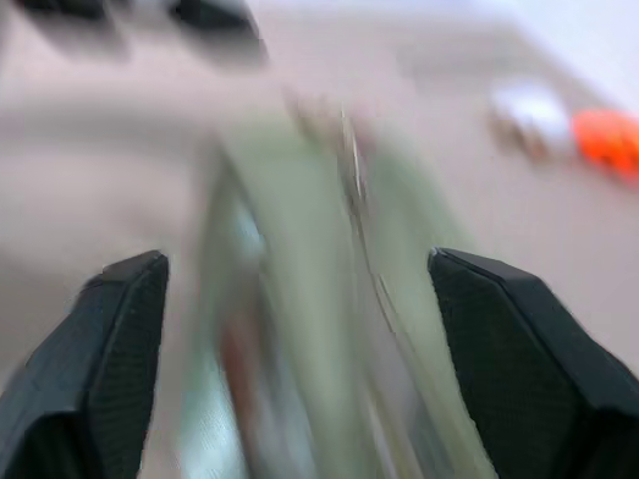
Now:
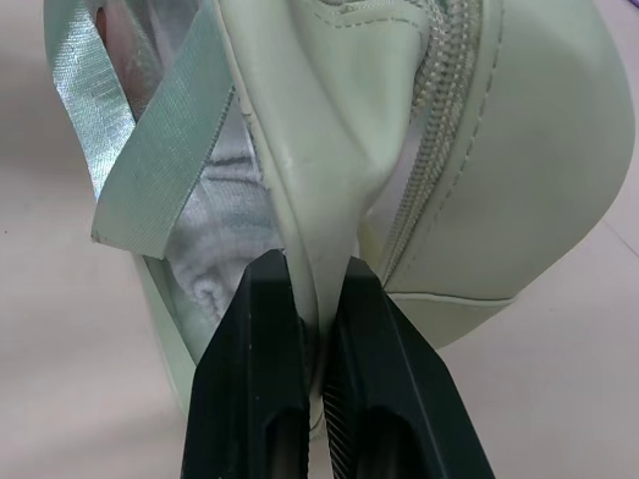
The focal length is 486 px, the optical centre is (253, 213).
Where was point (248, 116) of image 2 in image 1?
moved
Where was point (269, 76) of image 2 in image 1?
moved
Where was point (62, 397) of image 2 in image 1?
out of view
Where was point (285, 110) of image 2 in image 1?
moved
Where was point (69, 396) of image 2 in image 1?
out of view
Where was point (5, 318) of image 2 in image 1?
out of view
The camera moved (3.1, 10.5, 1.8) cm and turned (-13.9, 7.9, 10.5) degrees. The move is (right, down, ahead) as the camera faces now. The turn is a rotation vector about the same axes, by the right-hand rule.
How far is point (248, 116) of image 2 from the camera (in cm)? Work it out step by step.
Same point in image 1: it moved, so can't triangulate
Depth ~ 7.2 cm
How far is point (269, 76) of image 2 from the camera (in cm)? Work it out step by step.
Same point in image 1: it moved, so can't triangulate
Depth ~ 7.2 cm
